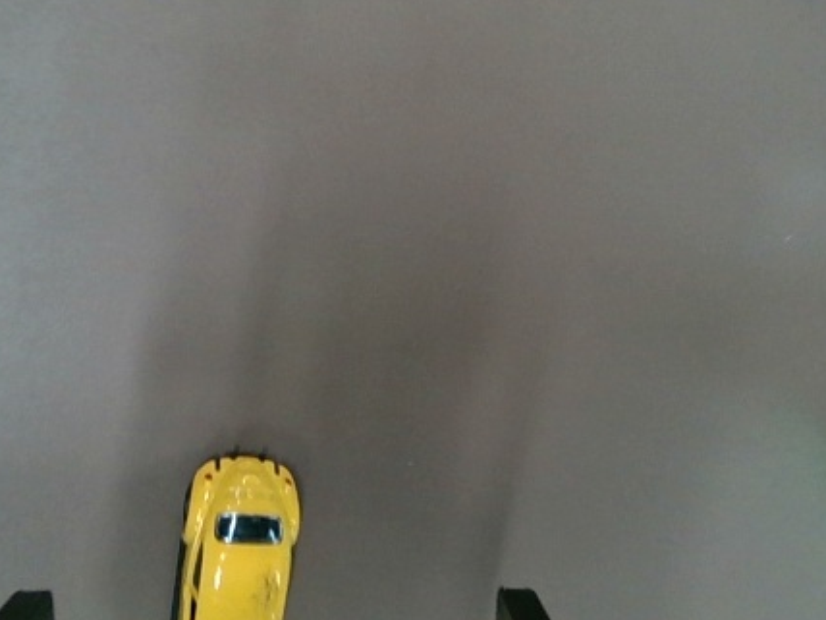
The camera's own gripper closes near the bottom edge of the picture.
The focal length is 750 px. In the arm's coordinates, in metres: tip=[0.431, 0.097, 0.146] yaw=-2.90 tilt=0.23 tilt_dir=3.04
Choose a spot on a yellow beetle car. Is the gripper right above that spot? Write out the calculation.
Yellow beetle car: at (244, 505)
Spot straight below the gripper: (221, 413)
Error right in the picture ≈ 0.006 m
Error up in the picture ≈ -0.030 m
Picture right, in the arm's axes = (cos(yaw), sin(yaw)) = (cos(-2.90), sin(-2.90)) = (-0.971, -0.239)
Picture up, in the arm's axes = (-sin(yaw), cos(yaw)) = (0.239, -0.971)
Move = error right · picture right + error up · picture up = 0.006 · (-0.971, -0.239) + (-0.030) · (0.239, -0.971) = (-0.013, 0.028) m
New position = tip + move = (0.431, 0.097) + (-0.013, 0.028) = (0.418, 0.125) m
Distance to move = √((-0.013)² + 0.028²) = 0.031 m
Lined up (within 0.02 m)? 0.031 ≥ 0.02, so no
